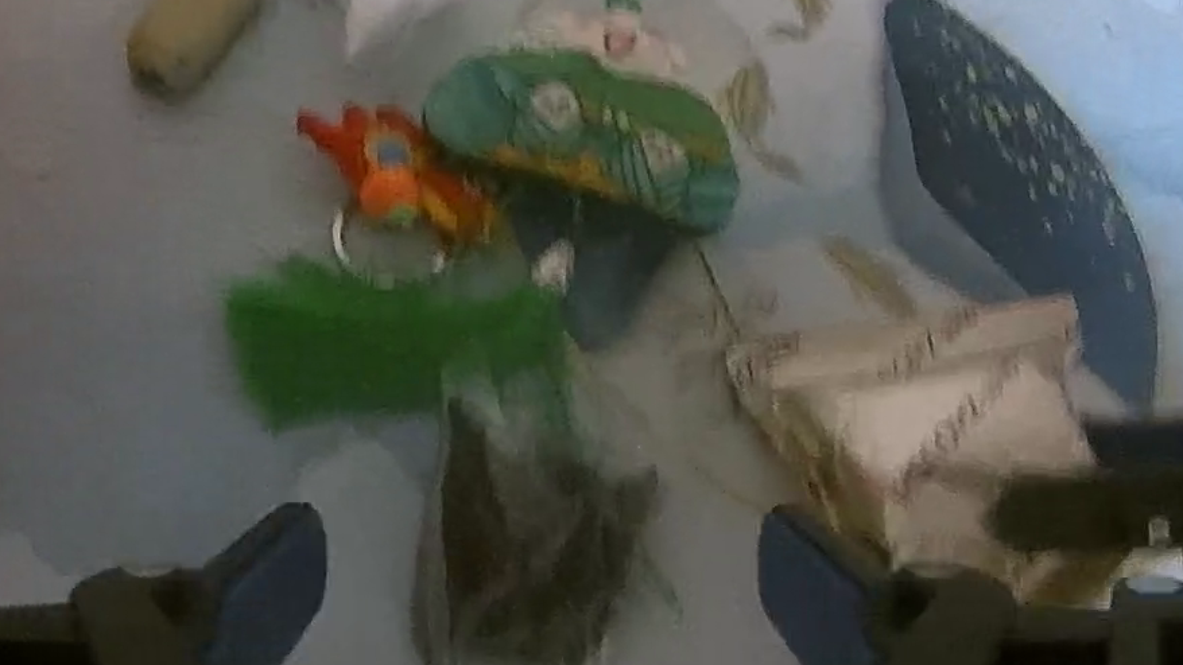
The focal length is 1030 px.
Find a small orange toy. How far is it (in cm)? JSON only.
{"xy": [396, 187], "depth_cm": 23.7}
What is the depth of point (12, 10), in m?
0.258
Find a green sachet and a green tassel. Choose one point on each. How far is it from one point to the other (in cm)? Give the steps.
Green sachet: pixel (585, 133), depth ≈ 23.8 cm
Green tassel: pixel (383, 342), depth ≈ 22.4 cm
Difference across the image ≈ 6.6 cm
Depth difference = 23.8 - 22.4 = 1.4 cm
Distance = √(difference across the image² + depth difference²) = √(6.6² + 1.4²) = 6.7 cm
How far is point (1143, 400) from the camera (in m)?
0.279
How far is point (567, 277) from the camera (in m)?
0.243
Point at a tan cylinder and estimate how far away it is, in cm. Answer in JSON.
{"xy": [197, 26], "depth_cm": 25.0}
